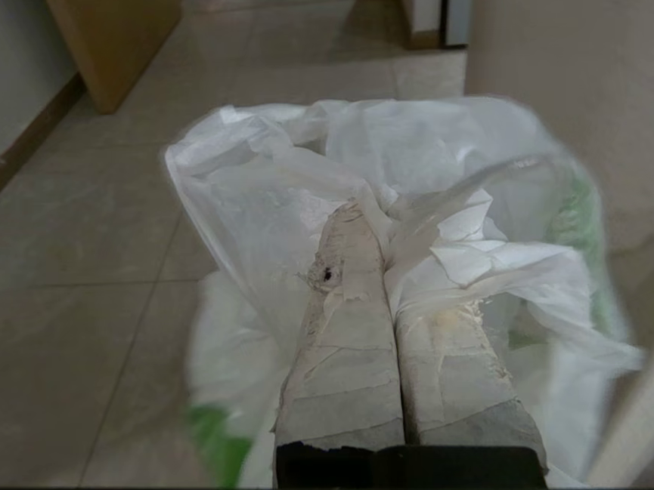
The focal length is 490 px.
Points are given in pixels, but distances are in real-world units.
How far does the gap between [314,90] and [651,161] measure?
1.57 meters

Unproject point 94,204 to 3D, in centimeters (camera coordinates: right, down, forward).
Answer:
(-64.9, -11.1, 137.3)

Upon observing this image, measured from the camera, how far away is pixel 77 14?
5.111 ft

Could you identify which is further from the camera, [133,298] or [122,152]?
[122,152]

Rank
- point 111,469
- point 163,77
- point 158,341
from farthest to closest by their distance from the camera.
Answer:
point 163,77 → point 158,341 → point 111,469

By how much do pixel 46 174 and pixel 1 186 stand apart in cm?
12.6

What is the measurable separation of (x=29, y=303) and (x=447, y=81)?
142.3 centimetres

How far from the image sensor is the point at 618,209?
0.31 metres

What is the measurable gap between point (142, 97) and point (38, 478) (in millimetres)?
1413

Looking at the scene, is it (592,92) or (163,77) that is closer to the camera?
(592,92)

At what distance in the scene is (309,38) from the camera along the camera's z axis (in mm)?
2100

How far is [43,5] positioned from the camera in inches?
67.56

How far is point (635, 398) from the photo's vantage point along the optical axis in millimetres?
307

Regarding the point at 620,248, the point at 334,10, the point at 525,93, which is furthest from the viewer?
the point at 334,10

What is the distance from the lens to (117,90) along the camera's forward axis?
5.850 feet

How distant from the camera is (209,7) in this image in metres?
2.54

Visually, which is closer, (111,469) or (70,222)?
(111,469)

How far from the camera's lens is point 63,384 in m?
0.96

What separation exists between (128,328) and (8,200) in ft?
2.33

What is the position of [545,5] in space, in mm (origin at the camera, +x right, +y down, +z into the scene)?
(187, -205, 411)

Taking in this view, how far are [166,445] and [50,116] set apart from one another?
1.37m

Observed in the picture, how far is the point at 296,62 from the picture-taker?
1930 millimetres

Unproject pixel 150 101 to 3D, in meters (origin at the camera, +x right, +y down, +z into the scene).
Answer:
(-0.651, -0.528, 1.808)
